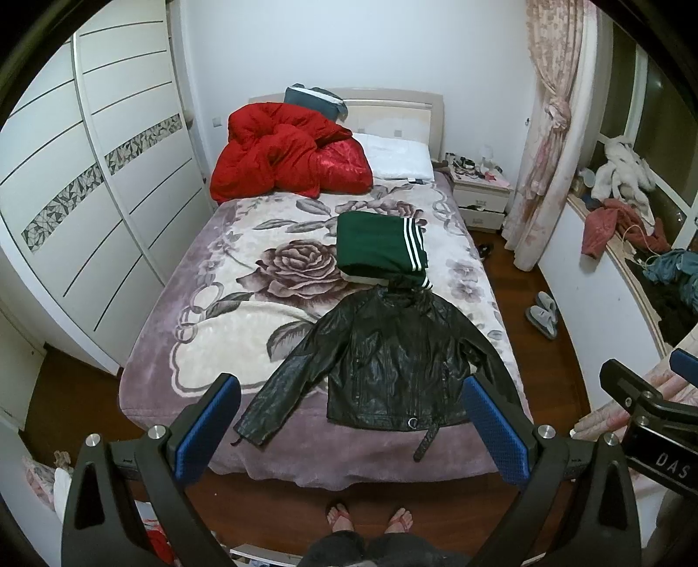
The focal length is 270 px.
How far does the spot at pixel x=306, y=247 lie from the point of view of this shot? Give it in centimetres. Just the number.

114.1

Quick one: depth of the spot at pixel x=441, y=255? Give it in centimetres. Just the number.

109.7

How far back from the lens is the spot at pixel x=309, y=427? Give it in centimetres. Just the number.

64.0

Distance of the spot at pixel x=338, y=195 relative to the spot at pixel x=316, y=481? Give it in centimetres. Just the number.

134.7

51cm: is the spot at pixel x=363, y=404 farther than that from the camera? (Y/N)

Y

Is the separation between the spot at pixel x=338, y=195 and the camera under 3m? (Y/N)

Y

